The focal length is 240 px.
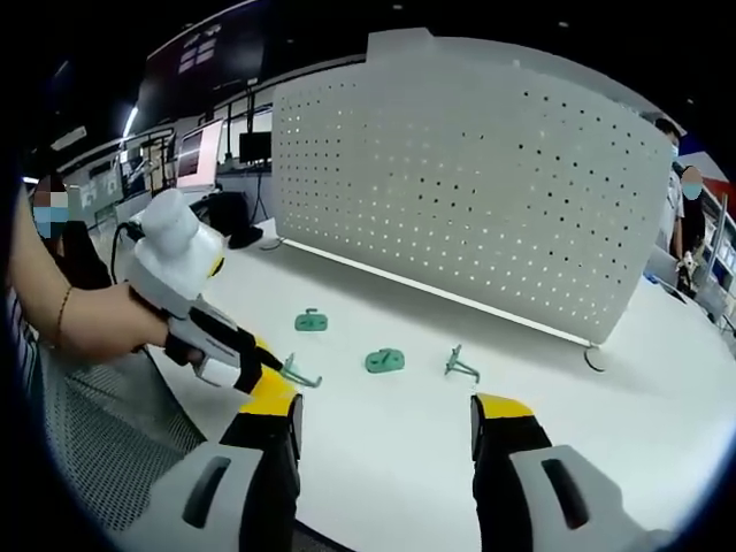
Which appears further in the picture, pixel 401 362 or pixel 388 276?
pixel 388 276

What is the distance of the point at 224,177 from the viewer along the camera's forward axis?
89.41 inches

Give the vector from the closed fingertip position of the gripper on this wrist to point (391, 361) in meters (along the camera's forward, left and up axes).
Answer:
(0.139, 0.001, -0.035)

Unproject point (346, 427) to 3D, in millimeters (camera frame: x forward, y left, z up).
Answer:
(201, 34, -138)

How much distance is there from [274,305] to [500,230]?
1.146 feet

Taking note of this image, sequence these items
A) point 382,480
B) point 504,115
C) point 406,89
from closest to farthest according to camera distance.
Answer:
point 382,480
point 504,115
point 406,89

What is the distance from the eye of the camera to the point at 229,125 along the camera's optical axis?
3980 mm

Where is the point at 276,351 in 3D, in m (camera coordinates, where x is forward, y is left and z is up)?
(0.272, 0.130, -0.085)

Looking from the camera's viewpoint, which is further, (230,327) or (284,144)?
(284,144)

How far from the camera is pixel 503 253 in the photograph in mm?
316

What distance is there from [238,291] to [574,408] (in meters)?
0.54

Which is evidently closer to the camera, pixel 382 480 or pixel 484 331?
pixel 382 480

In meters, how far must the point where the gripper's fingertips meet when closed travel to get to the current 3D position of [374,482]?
0.12

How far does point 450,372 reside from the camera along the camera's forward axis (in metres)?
0.27

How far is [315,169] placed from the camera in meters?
0.41

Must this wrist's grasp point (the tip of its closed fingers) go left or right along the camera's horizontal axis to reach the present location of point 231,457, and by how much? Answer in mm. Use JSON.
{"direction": "left", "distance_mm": 56}

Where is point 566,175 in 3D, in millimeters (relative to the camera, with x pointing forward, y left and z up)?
(222, -234, 137)

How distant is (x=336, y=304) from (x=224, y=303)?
0.19m

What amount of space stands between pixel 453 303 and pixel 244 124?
587.8cm

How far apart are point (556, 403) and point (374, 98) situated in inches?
19.32

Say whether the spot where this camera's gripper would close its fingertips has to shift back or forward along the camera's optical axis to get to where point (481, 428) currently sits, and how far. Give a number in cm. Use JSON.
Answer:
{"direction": "back", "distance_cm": 4.9}

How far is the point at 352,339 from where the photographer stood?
11.92 inches

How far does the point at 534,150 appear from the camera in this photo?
23.0 cm

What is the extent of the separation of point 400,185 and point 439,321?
0.21 m

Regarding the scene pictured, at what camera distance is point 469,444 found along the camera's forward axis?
186mm

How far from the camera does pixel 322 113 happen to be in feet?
1.12

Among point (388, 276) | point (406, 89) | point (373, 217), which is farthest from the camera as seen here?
point (388, 276)
